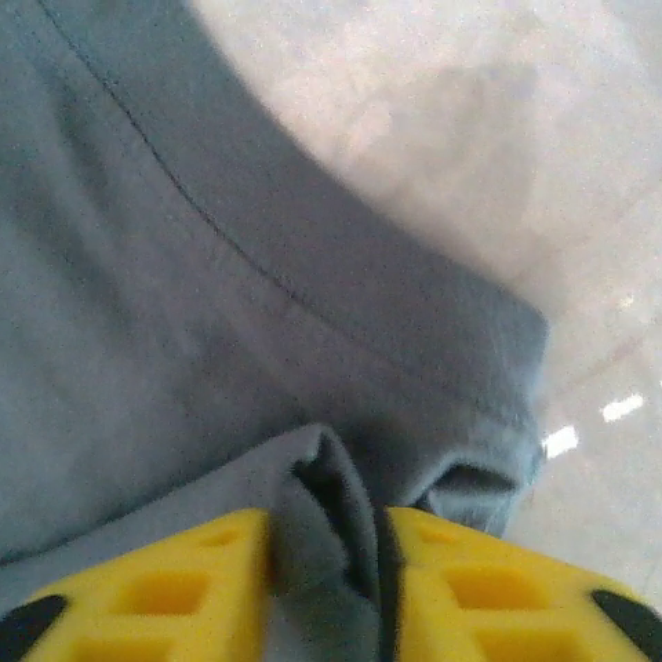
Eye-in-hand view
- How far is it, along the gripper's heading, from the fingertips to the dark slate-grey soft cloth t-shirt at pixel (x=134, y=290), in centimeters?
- approx. 5.1 cm
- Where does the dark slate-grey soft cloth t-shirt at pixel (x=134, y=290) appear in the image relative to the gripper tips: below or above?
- above
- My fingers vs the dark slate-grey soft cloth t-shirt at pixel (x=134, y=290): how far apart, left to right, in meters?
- 0.045 m to the left
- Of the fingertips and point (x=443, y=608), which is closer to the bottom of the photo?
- point (x=443, y=608)
